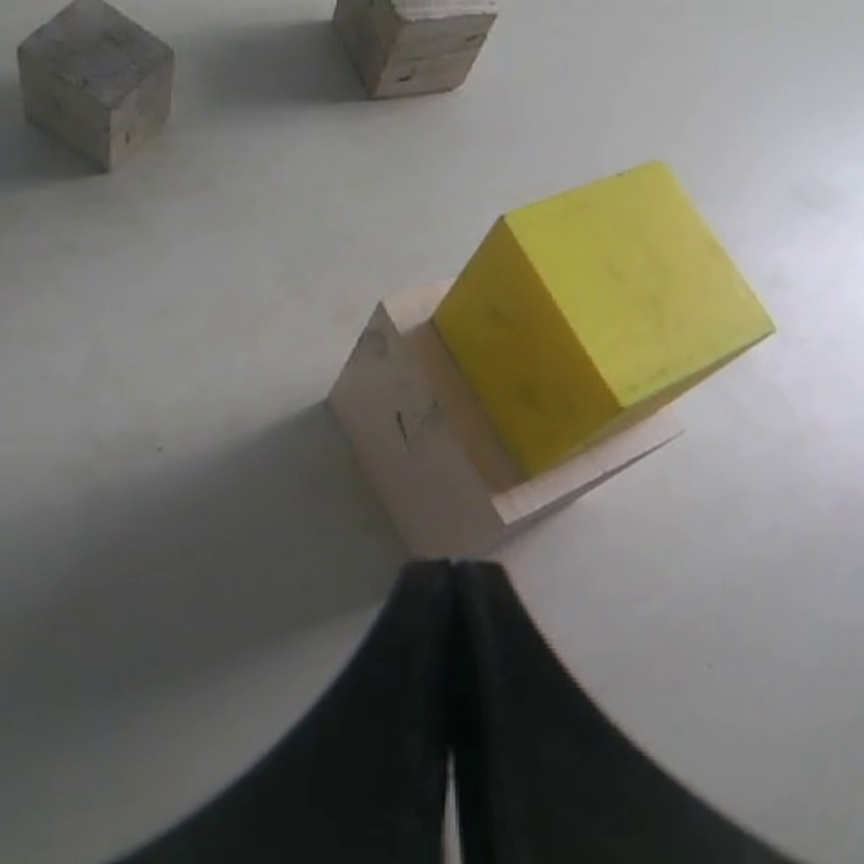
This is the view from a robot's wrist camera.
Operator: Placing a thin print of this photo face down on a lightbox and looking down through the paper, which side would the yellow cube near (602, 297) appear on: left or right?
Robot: left
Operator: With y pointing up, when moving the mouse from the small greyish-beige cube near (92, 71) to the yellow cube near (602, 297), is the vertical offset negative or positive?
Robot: negative
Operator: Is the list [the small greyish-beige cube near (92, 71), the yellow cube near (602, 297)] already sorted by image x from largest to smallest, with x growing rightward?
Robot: no
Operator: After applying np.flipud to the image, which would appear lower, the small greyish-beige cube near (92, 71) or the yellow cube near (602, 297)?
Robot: the small greyish-beige cube
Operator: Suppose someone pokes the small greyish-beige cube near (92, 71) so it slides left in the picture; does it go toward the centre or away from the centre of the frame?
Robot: away from the centre
